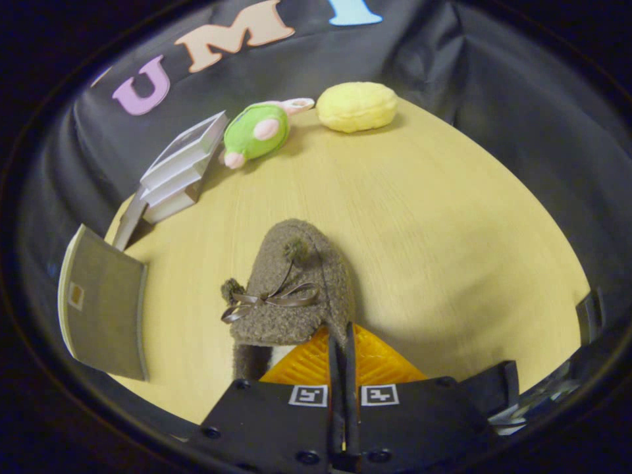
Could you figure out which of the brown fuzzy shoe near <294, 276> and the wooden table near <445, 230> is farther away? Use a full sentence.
Comparing the brown fuzzy shoe near <294, 276> with the wooden table near <445, 230>, the object at greater depth is the wooden table.
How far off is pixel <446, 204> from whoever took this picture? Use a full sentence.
Pixel <446, 204> has a depth from the camera of 8.8in.
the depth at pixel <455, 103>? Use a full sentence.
Seen from the camera, pixel <455, 103> lies at a depth of 20.9in.
